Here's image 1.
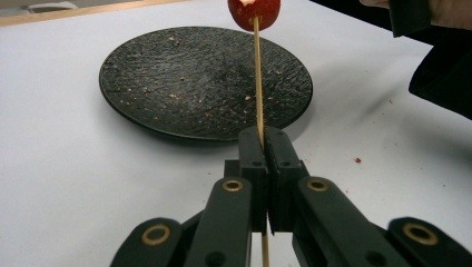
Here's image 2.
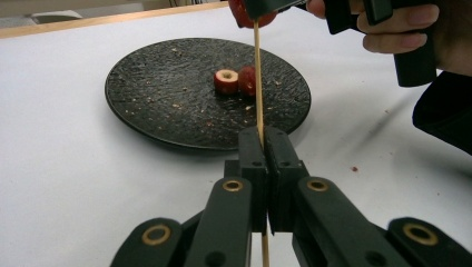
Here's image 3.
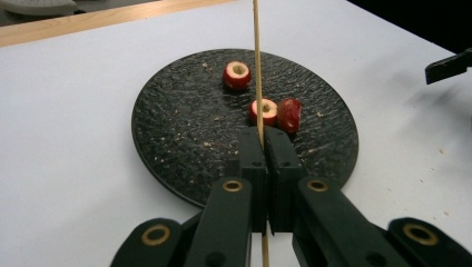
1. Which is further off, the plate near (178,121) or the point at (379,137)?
the point at (379,137)
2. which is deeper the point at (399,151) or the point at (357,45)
the point at (357,45)
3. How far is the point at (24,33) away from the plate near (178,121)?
28.9 cm
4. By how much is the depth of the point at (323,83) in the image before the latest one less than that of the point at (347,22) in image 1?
14.3 cm
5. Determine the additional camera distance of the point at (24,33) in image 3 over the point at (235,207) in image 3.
26.7 cm
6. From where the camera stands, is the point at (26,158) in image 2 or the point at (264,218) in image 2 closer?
the point at (264,218) in image 2
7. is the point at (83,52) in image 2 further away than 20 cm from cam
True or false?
true
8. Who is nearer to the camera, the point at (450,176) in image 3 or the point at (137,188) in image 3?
the point at (137,188) in image 3
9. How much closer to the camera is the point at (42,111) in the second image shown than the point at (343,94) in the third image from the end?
6.0 cm
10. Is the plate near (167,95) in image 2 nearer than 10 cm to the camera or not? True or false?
false
